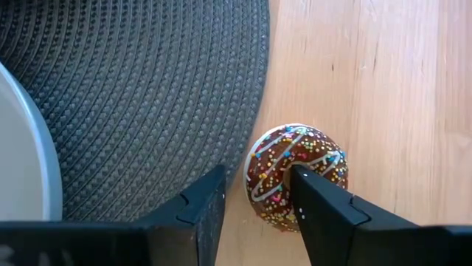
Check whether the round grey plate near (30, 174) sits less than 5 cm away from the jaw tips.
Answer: No.
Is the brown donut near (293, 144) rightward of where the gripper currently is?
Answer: Yes.
